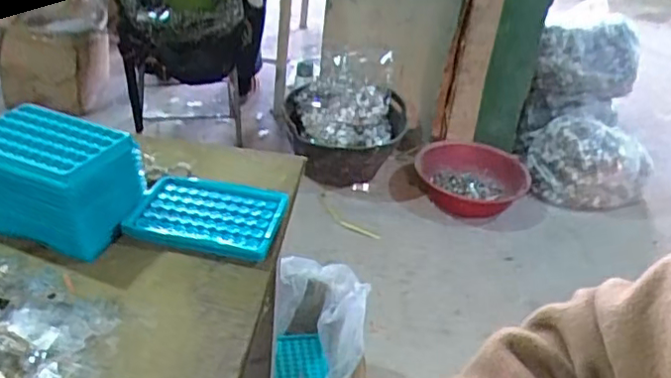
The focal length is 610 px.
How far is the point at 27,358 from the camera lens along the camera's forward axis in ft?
1.36

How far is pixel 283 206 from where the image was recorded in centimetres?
57.8

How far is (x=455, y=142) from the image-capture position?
2.09 metres

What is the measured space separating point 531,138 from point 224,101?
3.679 ft

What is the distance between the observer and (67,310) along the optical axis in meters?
0.46

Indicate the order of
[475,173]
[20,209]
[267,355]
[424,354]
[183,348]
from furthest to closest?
[475,173], [424,354], [267,355], [20,209], [183,348]

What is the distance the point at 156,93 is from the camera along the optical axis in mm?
2201

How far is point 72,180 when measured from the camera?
18.82 inches

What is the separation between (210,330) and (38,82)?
1.81 meters

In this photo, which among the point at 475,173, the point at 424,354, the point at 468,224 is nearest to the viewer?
the point at 424,354

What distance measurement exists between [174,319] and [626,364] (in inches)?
12.61

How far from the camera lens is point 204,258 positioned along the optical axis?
0.53 meters

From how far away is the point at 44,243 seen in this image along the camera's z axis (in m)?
0.52

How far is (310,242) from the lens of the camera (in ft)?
5.62

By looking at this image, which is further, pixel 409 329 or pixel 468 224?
pixel 468 224

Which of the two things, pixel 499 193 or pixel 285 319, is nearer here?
pixel 285 319

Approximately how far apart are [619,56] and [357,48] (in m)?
0.85

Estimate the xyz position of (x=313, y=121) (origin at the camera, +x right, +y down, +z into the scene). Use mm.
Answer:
(-67, -207, 1866)

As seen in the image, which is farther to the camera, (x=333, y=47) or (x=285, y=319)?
(x=333, y=47)

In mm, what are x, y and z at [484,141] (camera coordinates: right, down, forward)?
(509, -163, 2085)

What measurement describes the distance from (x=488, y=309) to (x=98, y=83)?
58.00 inches

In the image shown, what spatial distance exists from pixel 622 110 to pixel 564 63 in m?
0.39

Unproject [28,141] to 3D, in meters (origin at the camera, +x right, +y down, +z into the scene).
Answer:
(-0.258, -0.040, 0.509)
